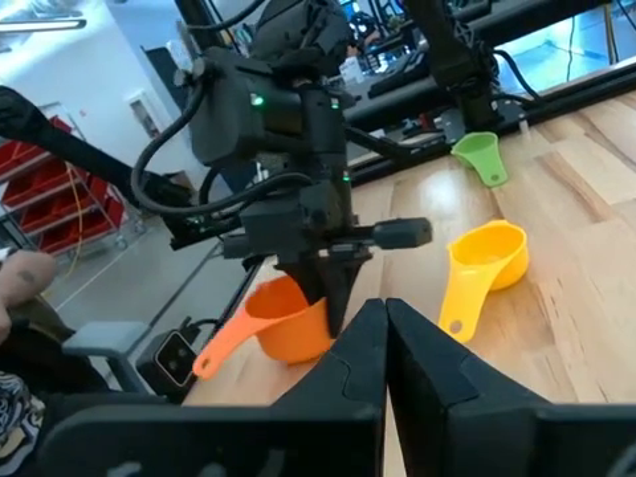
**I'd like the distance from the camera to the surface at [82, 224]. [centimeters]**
About 522.5 centimeters

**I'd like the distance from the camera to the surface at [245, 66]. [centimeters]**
About 29.4 centimeters

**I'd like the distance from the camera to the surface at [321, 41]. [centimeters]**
About 32.3 centimeters

